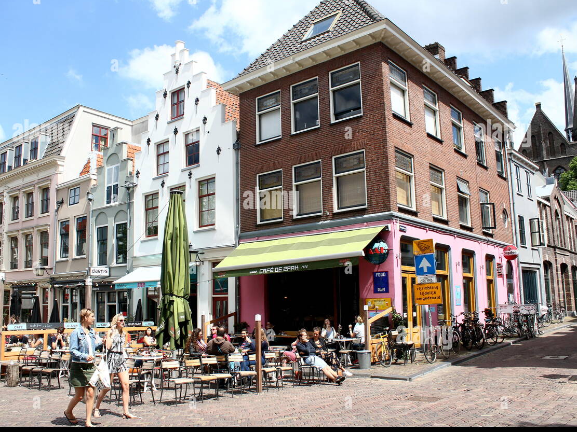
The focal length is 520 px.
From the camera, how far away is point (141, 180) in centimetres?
2427

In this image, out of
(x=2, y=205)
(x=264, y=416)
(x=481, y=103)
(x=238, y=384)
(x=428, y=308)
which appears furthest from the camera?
(x=2, y=205)

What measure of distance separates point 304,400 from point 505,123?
20.6 meters

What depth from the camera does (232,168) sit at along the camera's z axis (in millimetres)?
20426

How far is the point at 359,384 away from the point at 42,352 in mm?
8250

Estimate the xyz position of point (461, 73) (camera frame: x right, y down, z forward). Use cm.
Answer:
(816, -672, 2493)

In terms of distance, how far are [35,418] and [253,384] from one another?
17.6 feet

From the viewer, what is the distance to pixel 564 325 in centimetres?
2578

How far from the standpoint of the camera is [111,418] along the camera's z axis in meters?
8.32

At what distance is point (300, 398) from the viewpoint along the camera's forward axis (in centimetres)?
1010

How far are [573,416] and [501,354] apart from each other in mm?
8152

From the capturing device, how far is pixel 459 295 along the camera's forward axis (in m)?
19.6

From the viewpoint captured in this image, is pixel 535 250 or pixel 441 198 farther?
pixel 535 250

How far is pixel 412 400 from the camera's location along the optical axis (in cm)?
934

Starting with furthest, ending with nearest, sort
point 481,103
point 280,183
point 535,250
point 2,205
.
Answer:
point 2,205
point 535,250
point 481,103
point 280,183

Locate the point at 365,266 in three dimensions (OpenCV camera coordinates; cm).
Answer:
(238, 157, 1613)

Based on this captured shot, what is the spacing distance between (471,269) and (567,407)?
13.3 m

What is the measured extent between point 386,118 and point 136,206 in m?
13.0

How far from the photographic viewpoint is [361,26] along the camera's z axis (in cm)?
1720

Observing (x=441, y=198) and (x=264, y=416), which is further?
(x=441, y=198)

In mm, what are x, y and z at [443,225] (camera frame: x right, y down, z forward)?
(5612, 361, 19087)

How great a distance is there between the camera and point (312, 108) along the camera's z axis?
18594mm

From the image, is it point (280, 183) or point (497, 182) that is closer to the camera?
point (280, 183)
